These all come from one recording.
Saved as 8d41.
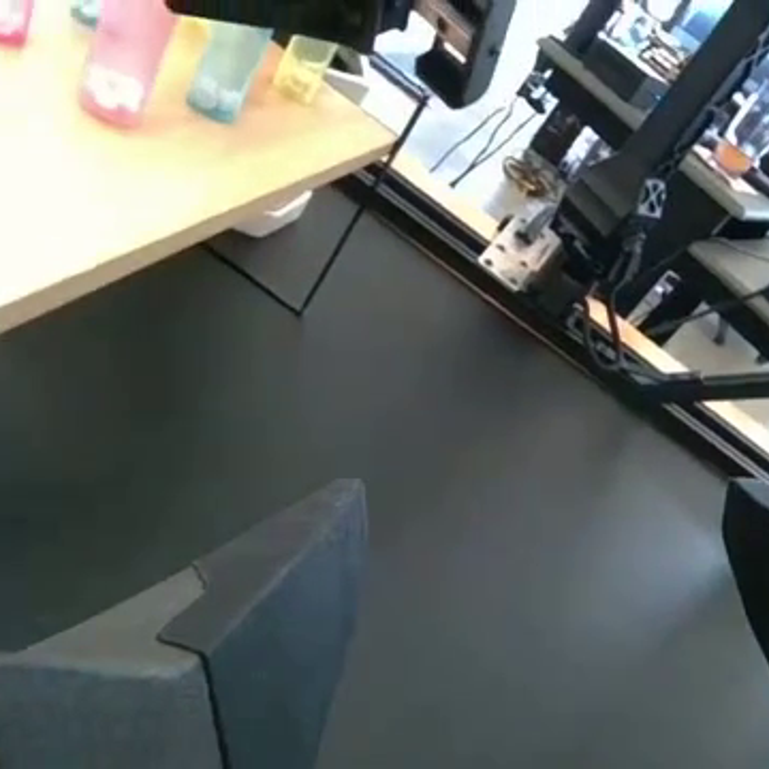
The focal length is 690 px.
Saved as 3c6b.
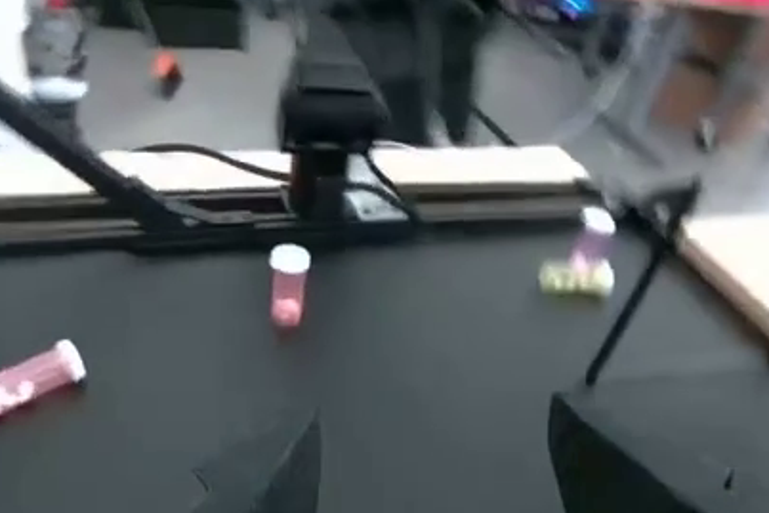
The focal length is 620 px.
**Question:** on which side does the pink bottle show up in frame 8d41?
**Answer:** left

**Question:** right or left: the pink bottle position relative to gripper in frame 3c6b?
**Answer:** left

